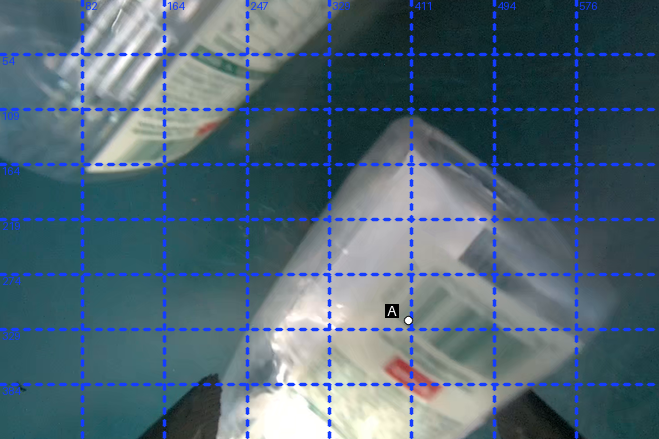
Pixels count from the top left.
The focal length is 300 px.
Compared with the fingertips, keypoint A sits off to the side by 0.5 inches to the right.
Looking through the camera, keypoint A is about 2.4 inches away.
